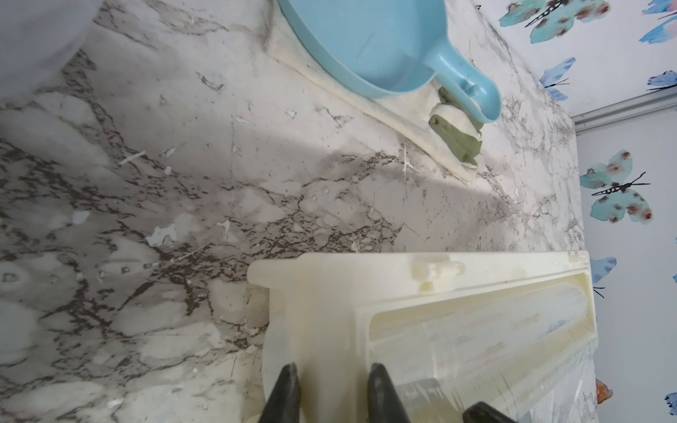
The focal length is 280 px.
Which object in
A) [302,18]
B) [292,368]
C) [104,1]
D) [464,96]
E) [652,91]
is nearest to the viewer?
[292,368]

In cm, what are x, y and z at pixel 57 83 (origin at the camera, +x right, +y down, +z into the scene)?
(-11.0, -4.7, 10.6)

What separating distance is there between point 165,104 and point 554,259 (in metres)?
0.279

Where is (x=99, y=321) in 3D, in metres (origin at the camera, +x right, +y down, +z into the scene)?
(-0.096, 0.041, 0.108)

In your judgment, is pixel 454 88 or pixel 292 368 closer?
pixel 292 368

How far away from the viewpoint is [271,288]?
151 mm

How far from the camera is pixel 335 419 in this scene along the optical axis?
0.078m

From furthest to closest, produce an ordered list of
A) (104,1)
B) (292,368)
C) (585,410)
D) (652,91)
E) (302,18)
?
(652,91), (585,410), (302,18), (104,1), (292,368)

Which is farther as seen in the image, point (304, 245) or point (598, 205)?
point (598, 205)

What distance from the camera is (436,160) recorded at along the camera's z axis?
0.264m

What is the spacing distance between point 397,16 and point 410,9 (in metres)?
0.011

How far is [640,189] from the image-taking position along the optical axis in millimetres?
605

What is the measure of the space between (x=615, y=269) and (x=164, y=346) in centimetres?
81.9

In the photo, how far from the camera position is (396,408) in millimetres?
74

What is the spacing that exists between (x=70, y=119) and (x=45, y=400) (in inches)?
3.90

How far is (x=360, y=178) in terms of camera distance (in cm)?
20.7

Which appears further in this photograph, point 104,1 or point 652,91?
point 652,91

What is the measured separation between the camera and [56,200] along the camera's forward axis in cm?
10.3

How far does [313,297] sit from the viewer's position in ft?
0.284

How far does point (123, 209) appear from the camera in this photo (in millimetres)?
116

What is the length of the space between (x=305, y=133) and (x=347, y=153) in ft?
0.120

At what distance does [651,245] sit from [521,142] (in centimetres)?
41.2

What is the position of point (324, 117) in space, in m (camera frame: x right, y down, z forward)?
(-0.010, -0.059, 0.191)
